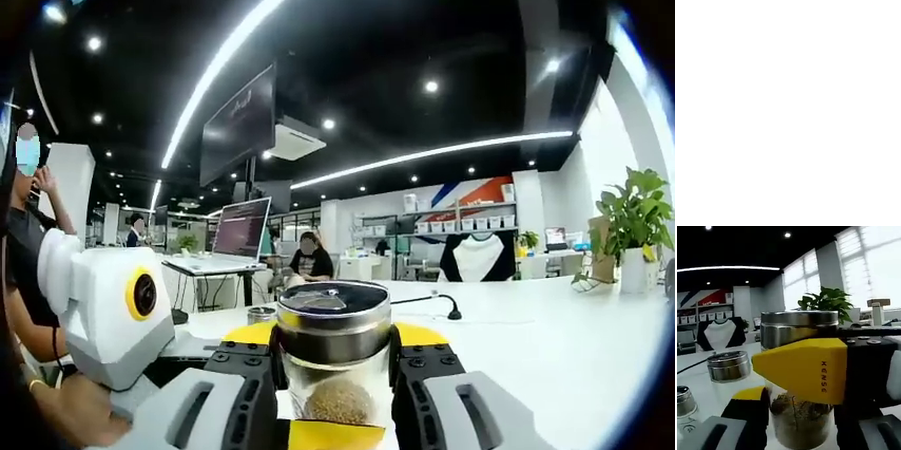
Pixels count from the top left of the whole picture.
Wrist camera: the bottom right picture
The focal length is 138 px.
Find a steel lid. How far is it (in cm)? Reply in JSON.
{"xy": [799, 327], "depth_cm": 7.0}
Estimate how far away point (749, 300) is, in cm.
500.6
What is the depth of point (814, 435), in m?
0.082
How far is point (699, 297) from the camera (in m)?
4.046
